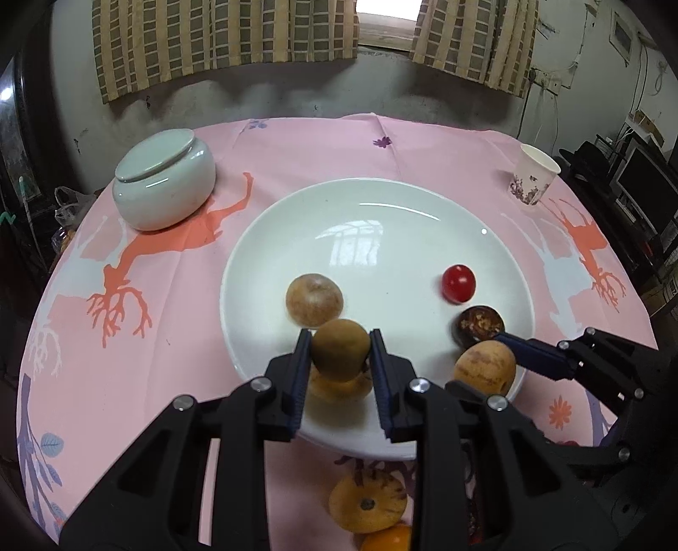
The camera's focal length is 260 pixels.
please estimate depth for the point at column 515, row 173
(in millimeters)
306 millimeters
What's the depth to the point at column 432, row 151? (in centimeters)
36.9 centimeters
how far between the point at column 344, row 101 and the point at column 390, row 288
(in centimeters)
82.5 centimeters
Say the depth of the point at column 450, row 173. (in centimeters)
33.8 centimeters
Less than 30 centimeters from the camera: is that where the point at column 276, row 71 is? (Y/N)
N
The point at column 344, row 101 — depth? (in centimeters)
77.7 centimeters
